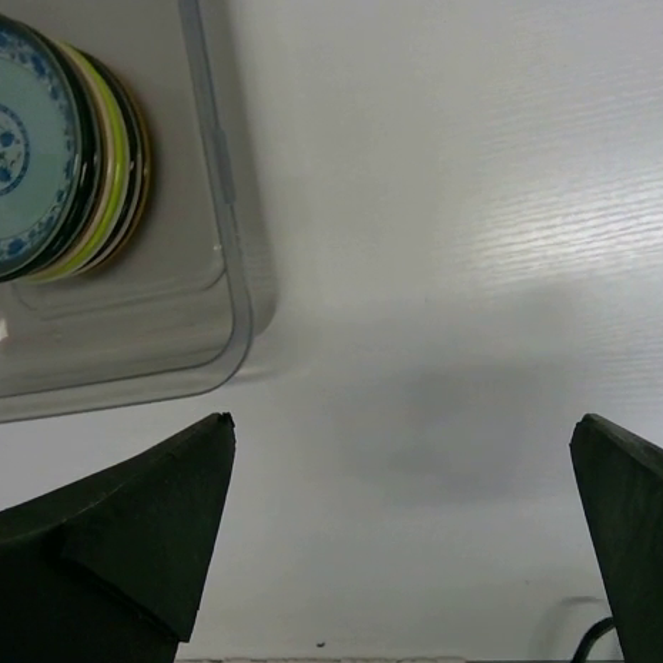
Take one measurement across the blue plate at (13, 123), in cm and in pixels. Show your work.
Physical size ≈ 14.0 cm
Edges: (14, 22), (14, 271)
Size in the image = 271 - 22 = 249 px
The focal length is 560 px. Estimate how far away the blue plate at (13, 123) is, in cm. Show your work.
Distance = focal length · physical size / size in the image = 560 · 14.0 / 249 = 31.5 cm
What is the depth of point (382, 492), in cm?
36.3
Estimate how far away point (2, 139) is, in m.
0.330
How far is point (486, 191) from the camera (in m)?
0.326
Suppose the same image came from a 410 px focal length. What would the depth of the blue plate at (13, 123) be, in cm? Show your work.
Distance = focal length · physical size / size in the image = 410 · 14.0 / 249 = 23.1 cm
